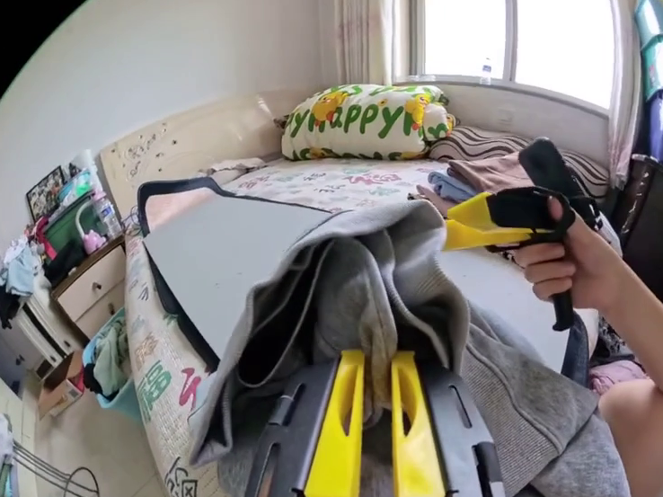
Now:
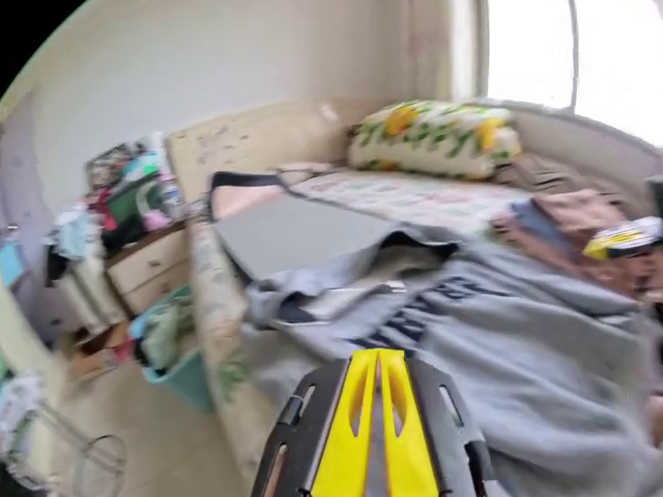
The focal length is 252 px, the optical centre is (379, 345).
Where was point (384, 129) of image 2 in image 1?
[313, 116]
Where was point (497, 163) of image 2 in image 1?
[429, 138]
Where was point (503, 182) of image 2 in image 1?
[440, 157]
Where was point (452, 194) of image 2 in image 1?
[380, 174]
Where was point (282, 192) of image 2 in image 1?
[212, 194]
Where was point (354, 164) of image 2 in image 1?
[286, 156]
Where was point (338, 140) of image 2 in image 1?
[270, 133]
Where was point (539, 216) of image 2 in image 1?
[460, 183]
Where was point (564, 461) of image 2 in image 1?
hidden
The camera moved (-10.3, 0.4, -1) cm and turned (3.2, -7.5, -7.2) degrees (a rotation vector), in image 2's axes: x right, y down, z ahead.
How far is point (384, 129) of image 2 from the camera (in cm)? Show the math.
In image 1: (313, 116)
Lens distortion: too large to triangulate
Depth ≈ 125.1 cm
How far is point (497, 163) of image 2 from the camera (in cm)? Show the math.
In image 1: (429, 138)
Lens distortion: too large to triangulate
Depth ≈ 112.1 cm
